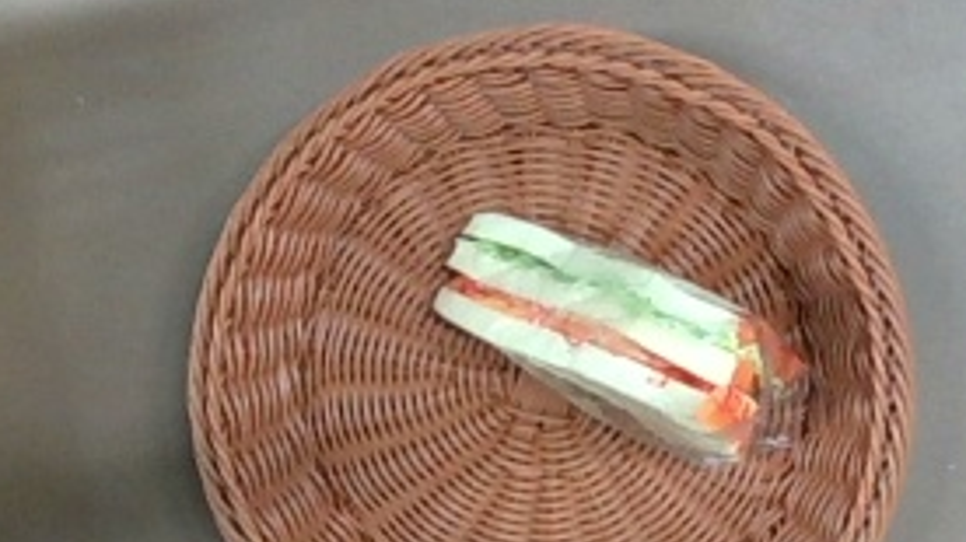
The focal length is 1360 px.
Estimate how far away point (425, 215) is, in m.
0.59
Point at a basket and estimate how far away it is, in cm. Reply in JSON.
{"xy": [271, 487], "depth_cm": 58.1}
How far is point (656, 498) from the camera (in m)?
0.59
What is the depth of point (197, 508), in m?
0.62
